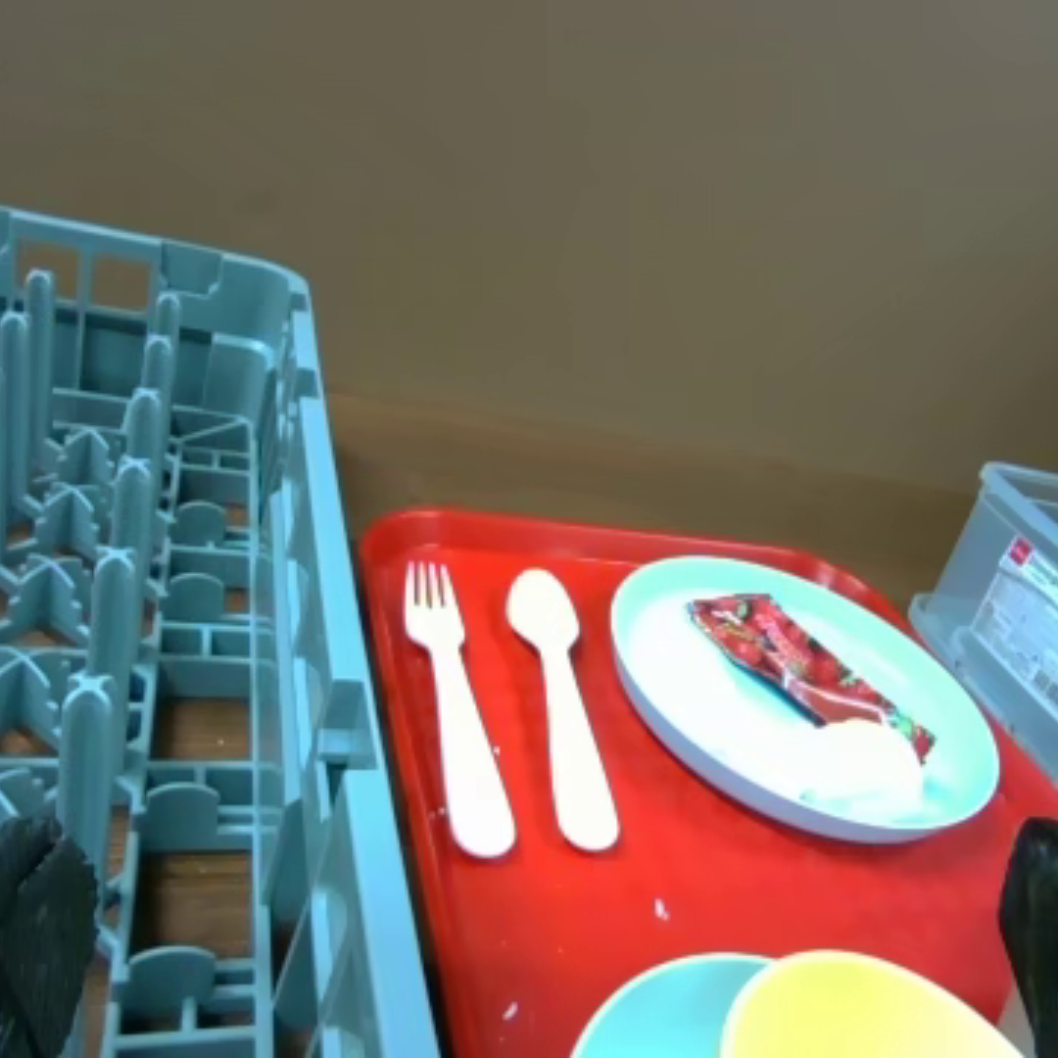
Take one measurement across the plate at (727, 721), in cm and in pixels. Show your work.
Real span: about 17.9 cm
Edges: (614, 596), (980, 809)
Apparent span = sqrt((980 - 614)^2 + (809 - 596)^2) = 423 px
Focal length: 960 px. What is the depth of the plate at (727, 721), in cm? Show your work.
Distance = focal length * real span / apparent span = 960 * 17.9 / 423 = 40.6 cm
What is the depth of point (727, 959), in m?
0.25
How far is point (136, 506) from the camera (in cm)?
37.3
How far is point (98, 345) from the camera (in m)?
0.47
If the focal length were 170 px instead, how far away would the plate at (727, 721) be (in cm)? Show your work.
Distance = focal length * real span / apparent span = 170 * 17.9 / 423 = 7.2 cm
